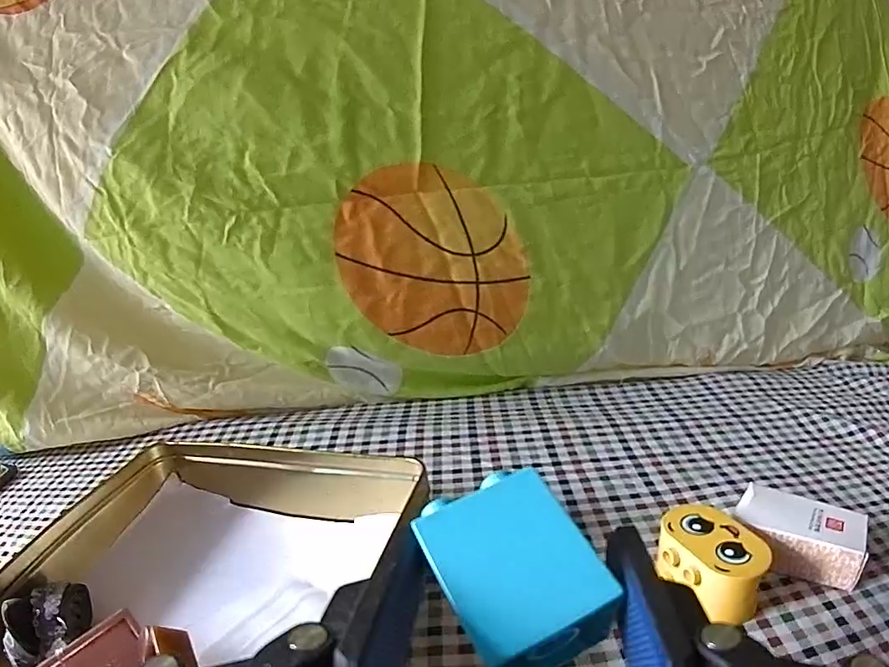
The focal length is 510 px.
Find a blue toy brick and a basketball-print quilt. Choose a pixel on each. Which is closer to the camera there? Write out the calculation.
Blue toy brick: at (530, 591), depth ≈ 9.8 cm
Basketball-print quilt: at (214, 126), depth ≈ 30.0 cm
Compare the depths: 9.8 < 30.0
Closer to the camera: blue toy brick
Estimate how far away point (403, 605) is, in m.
0.097
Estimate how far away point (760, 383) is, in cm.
47.2
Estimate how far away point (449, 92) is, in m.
0.337
